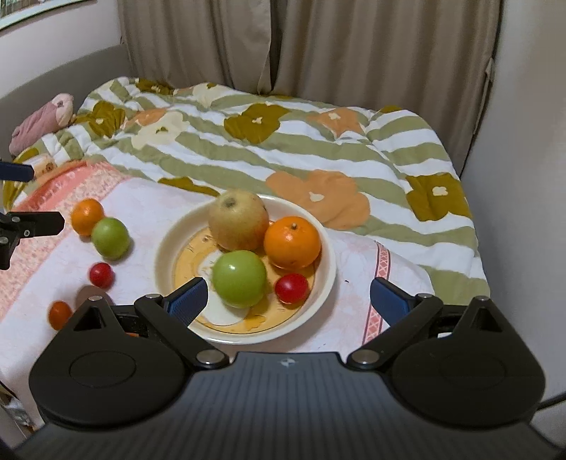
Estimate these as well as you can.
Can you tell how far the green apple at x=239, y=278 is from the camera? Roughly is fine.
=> 24 centimetres
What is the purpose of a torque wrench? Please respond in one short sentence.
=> A torque wrench is used to tighten a fastener to a specified torque.
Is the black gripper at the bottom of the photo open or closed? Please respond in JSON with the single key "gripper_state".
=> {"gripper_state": "open"}
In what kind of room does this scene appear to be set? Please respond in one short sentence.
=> The scene appears to be set in a bedroom.
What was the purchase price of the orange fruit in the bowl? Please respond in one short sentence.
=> The purchase price cannot be determined from the photo.
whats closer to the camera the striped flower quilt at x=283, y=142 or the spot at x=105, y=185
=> the spot at x=105, y=185
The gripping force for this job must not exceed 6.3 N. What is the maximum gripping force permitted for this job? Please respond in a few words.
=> 6.3 N
